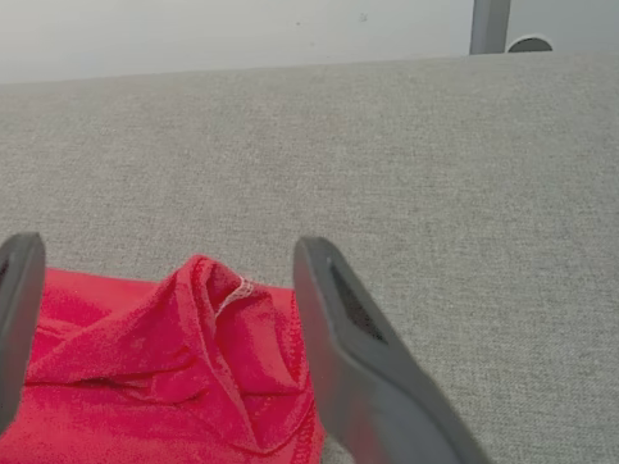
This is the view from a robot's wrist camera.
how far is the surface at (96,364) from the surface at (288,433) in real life 0.065 m or so.
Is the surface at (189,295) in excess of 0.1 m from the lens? yep
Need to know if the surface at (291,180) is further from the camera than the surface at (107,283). yep
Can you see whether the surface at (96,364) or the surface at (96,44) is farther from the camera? It's the surface at (96,44).
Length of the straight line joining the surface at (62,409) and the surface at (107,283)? Somewhere around 0.058 m.
